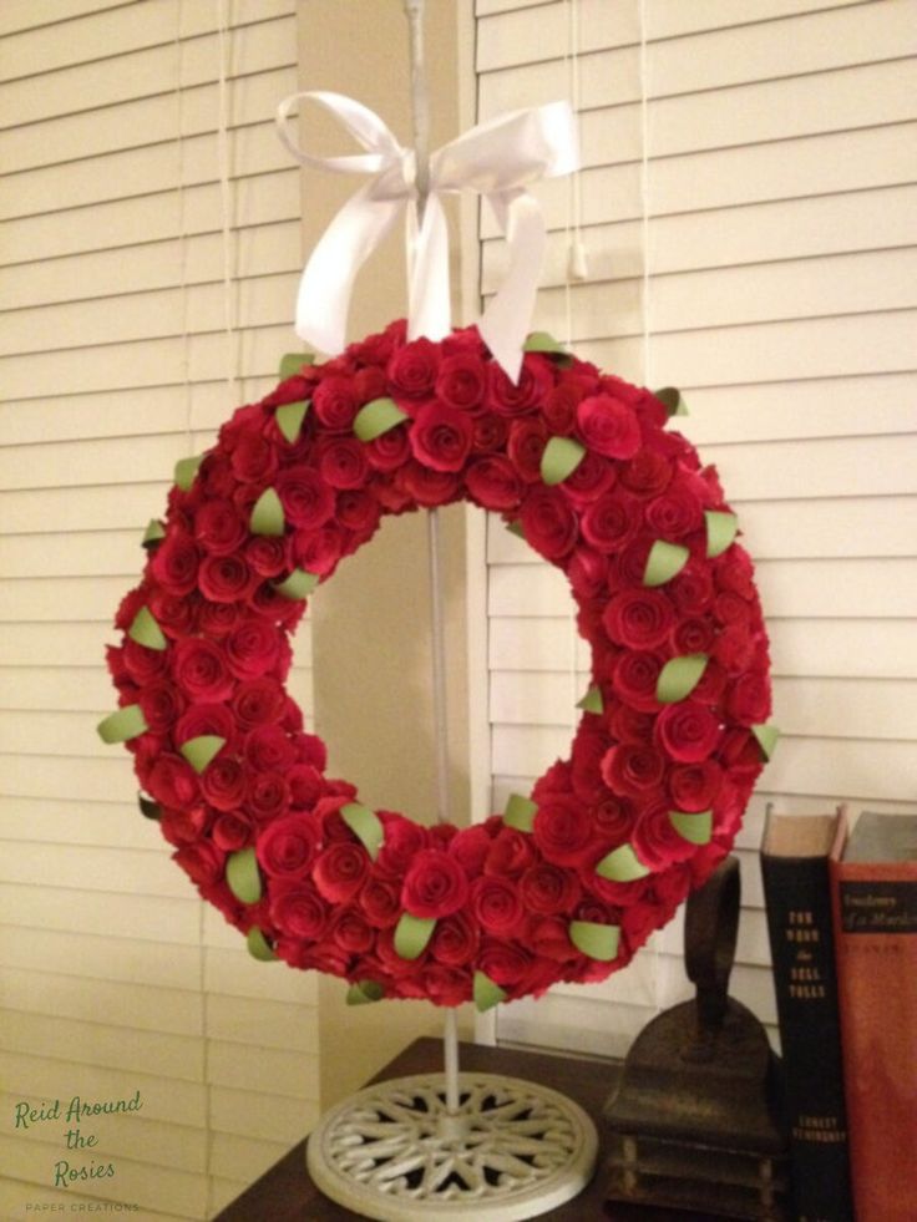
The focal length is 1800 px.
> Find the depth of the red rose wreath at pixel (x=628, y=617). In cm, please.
91.1 cm.
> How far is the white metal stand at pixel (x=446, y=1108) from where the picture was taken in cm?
101.4 cm.
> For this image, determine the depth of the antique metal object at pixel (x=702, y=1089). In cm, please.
93.1 cm.
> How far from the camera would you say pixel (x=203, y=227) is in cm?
125.8 cm.
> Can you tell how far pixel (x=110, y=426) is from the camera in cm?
130.5 cm.
